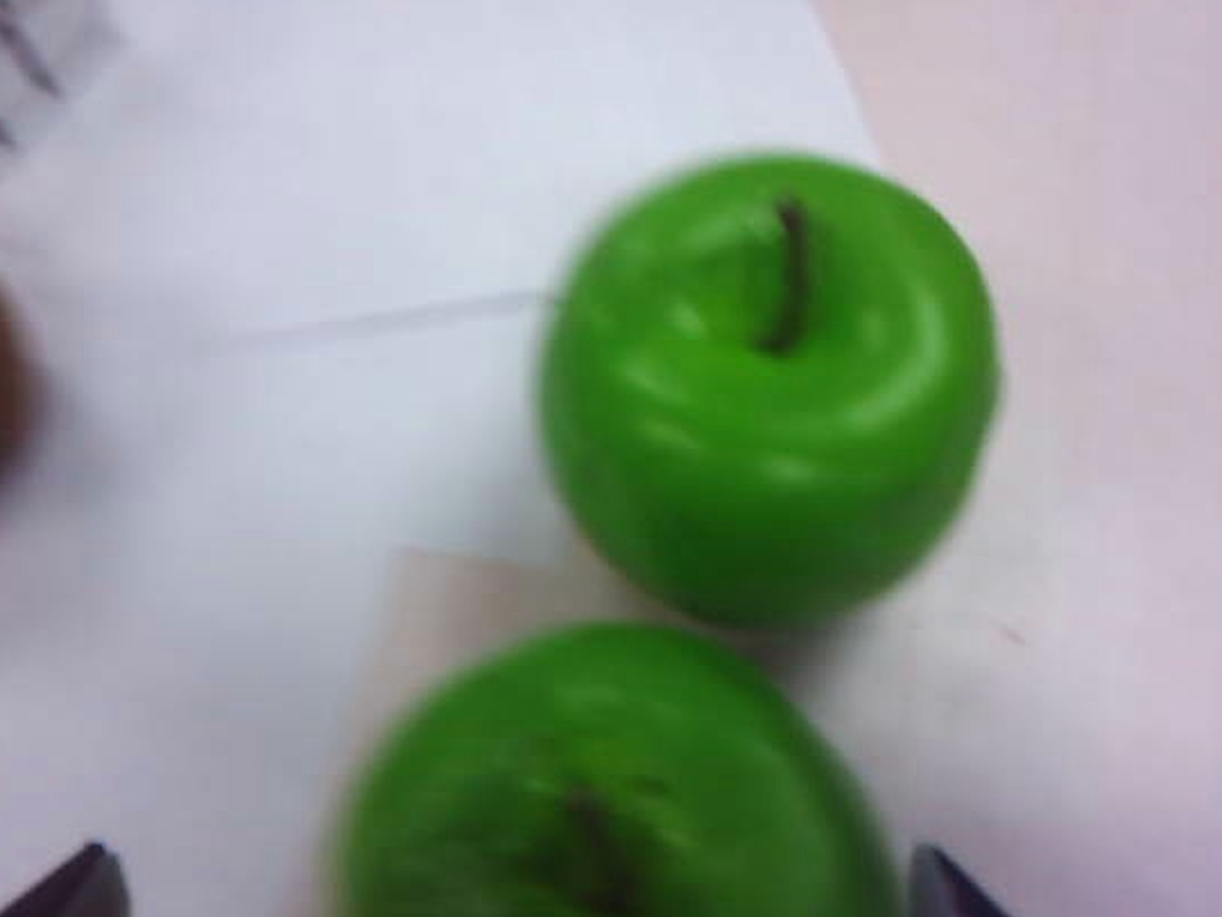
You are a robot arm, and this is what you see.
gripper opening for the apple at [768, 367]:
7.1 centimeters.
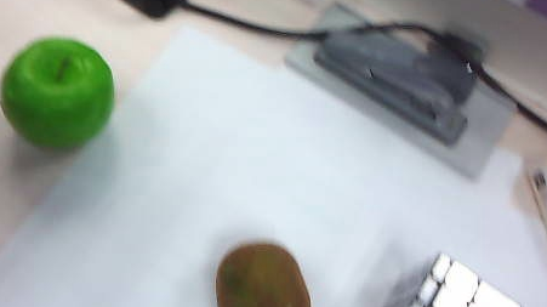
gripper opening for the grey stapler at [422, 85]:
5.2 centimeters.
